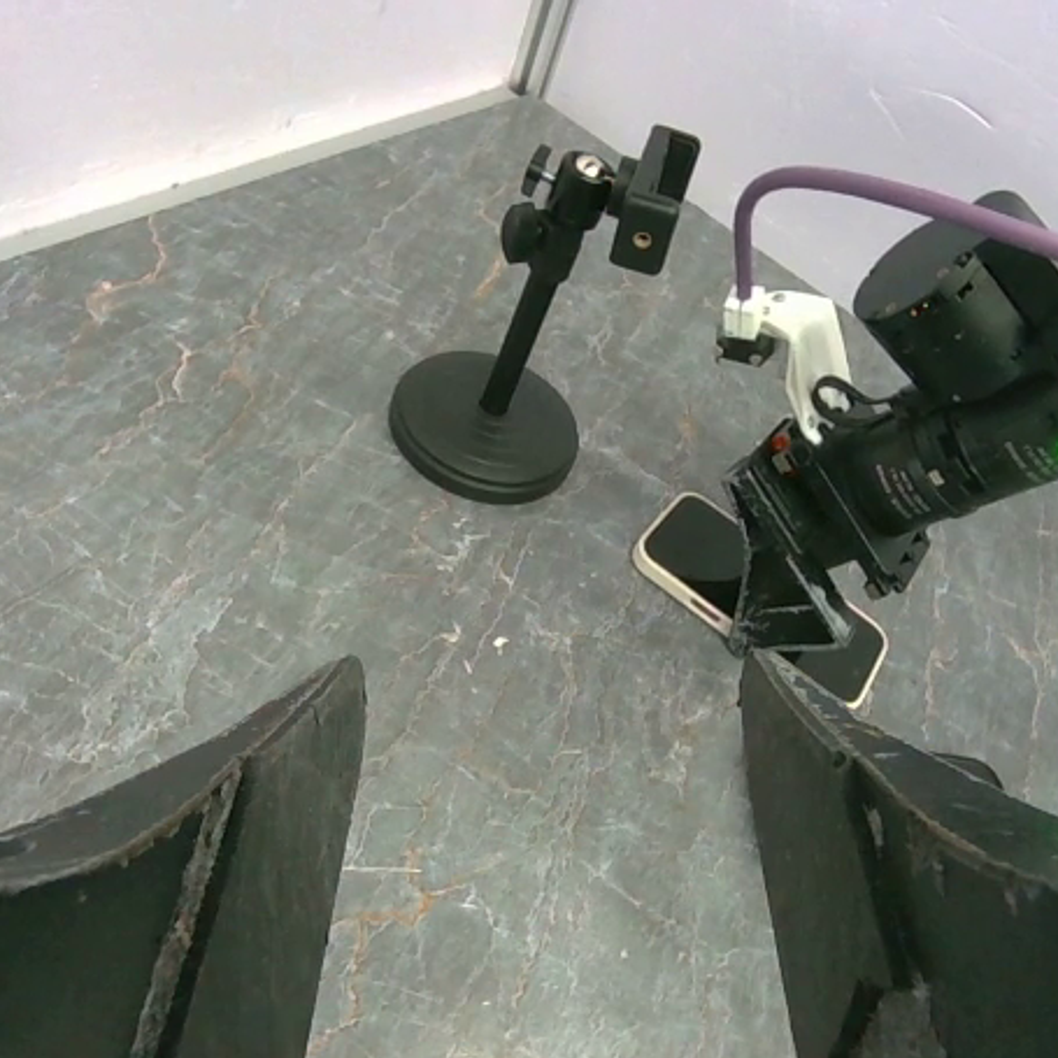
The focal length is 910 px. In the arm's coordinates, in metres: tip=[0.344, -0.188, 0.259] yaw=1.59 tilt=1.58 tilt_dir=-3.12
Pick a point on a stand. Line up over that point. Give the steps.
Stand: pixel (519, 326)
Going straight down, the gripper lands at: (371, 1035)
Gap right in the picture ~ 0.025 m
Gap up in the picture ~ 0.322 m
Picture right, in the arm's axes = (cos(yaw), sin(yaw)) = (cos(1.59), sin(1.59)) = (-0.019, 1.000)
Picture up, in the arm's axes = (-sin(yaw), cos(yaw)) = (-1.000, -0.019)
Move = gap right * picture right + gap up * picture up = 0.025 * (-0.019, 1.000) + 0.322 * (-1.000, -0.019) = (-0.322, 0.019) m
Goal = tip + move = (0.344, -0.188) + (-0.322, 0.019) = (0.022, -0.169) m
Distance to move = sqrt((-0.322)**2 + 0.019**2) = 0.323 m
Lined up before moving (within 0.02 m)? 0.323 >= 0.02, so no
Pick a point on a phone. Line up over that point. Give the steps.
Phone: pixel (687, 547)
Going straight down, the gripper lands at: (371, 1035)
Gap right in the picture ~ 0.147 m
Gap up in the picture ~ 0.267 m
Picture right, in the arm's axes = (cos(yaw), sin(yaw)) = (cos(1.59), sin(1.59)) = (-0.019, 1.000)
Picture up, in the arm's axes = (-sin(yaw), cos(yaw)) = (-1.000, -0.019)
Move = gap right * picture right + gap up * picture up = 0.147 * (-0.019, 1.000) + 0.267 * (-1.000, -0.019) = (-0.270, 0.142) m
Goal = tip + move = (0.344, -0.188) + (-0.270, 0.142) = (0.074, -0.046) m
Distance to move = sqrt((-0.270)**2 + 0.142**2) = 0.305 m
Lined up before moving (within 0.02 m)? 0.305 >= 0.02, so no
